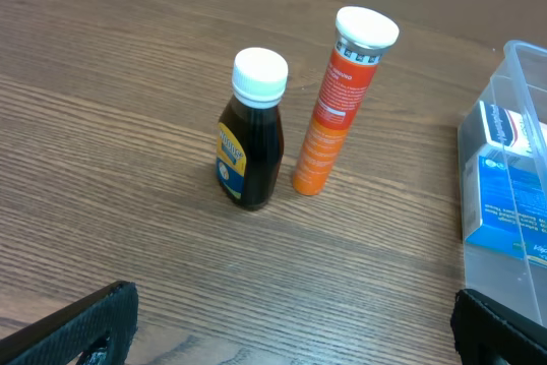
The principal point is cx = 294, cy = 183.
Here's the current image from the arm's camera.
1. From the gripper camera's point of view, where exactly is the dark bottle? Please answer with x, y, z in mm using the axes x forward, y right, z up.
(199, -26, 28)
